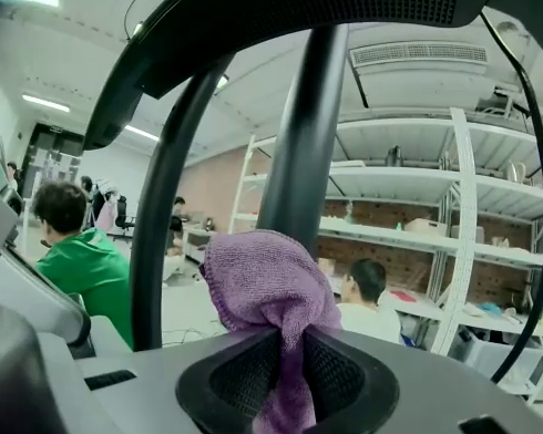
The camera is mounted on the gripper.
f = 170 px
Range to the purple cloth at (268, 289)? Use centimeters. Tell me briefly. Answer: It's roughly 9 centimetres from the lens.
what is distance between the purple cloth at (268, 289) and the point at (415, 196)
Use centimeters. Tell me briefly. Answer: approx 159 centimetres
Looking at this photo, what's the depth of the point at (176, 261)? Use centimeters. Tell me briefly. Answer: I'd estimate 194 centimetres.
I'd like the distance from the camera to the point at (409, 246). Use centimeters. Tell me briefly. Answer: 116 centimetres, roughly.
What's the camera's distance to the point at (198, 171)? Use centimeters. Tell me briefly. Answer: Depth: 408 centimetres.
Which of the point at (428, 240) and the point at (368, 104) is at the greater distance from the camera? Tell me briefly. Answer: I'd go with the point at (368, 104).
